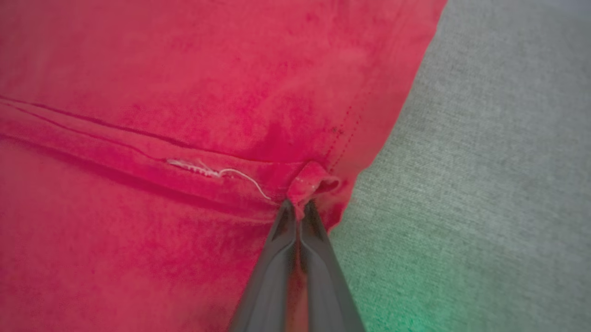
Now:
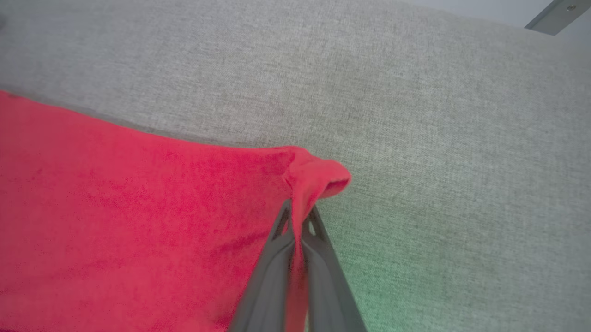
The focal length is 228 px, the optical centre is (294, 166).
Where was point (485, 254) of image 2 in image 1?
out of view
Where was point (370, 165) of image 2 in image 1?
[489, 130]
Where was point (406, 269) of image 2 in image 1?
[528, 265]
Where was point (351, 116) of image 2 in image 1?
[465, 71]
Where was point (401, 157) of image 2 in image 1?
[525, 129]
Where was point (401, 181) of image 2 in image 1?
[525, 156]
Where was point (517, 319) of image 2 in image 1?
out of view
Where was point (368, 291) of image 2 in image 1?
[481, 286]
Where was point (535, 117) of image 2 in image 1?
out of view
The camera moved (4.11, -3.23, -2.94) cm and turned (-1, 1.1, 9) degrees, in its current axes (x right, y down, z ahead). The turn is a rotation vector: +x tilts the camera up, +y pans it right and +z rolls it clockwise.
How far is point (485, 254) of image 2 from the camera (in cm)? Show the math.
Same point in image 1: out of view, so can't triangulate
Depth by eye ≈ 12.6 cm
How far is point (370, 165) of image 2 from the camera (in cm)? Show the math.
Same point in image 1: (489, 130)
Lens distortion: small
Without the rotation = (489, 130) rotated by (1, -1.1, -9) degrees = (474, 97)
Parallax in x = 474 - 370 = 104 px
Pixels from centre = 474 - 294 = 180 px
Depth = (focal length * move right - pixels from centre * move ahead) / parallax = (228 * 4.11 - 180 * (-2.94)) / 104 = (937.08 - (-529.2)) / 104 = 1466.28 / 104 = 14.1 cm
